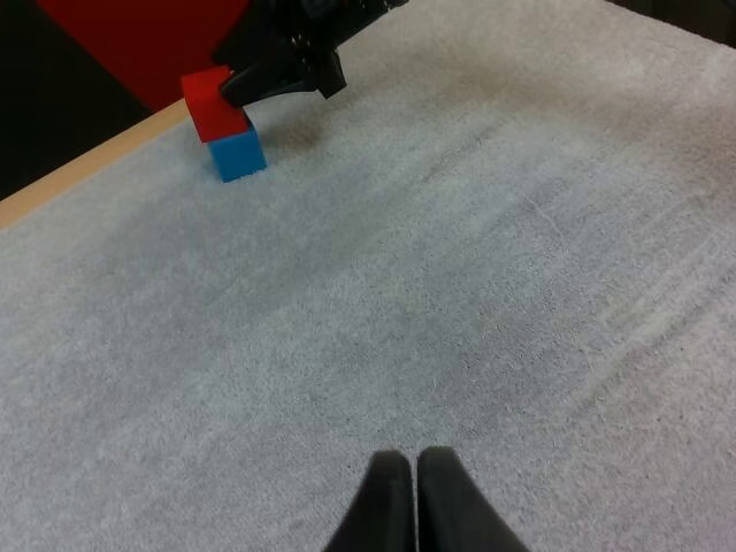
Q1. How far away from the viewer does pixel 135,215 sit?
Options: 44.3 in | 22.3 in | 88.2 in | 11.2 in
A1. 22.3 in

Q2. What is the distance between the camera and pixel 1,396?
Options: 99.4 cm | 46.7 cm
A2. 46.7 cm

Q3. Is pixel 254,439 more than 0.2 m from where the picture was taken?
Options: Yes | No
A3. Yes

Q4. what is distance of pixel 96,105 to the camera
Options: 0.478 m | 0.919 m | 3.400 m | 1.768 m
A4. 0.919 m

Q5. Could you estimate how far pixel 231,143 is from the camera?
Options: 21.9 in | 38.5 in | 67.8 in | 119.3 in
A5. 21.9 in

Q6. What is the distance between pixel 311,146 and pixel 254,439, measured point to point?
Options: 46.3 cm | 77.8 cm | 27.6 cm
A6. 27.6 cm

